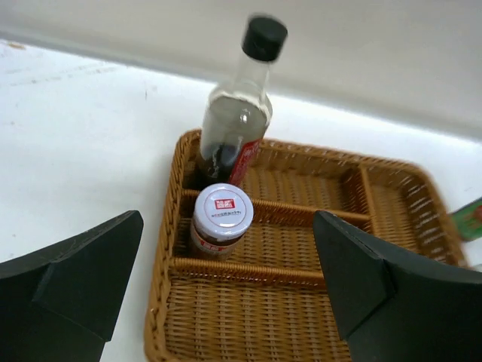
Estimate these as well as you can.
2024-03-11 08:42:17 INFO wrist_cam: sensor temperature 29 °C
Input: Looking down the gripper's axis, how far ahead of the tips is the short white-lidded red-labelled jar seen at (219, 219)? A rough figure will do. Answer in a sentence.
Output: Projected onto the approach axis, the distance from the fingertips to the short white-lidded red-labelled jar seen at (219, 219) comes to 8 centimeters.
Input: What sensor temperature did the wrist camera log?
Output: 29 °C
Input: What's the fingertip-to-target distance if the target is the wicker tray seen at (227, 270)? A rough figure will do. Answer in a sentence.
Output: From the fingertips, the distance to the wicker tray seen at (227, 270) comes to 19 centimeters.
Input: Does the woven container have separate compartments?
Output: Yes, it's divided into sections.
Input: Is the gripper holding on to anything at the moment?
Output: No, its dark fingers are open and don't appear to be gripping anything.
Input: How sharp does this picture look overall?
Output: Rather soft and slightly blurry.
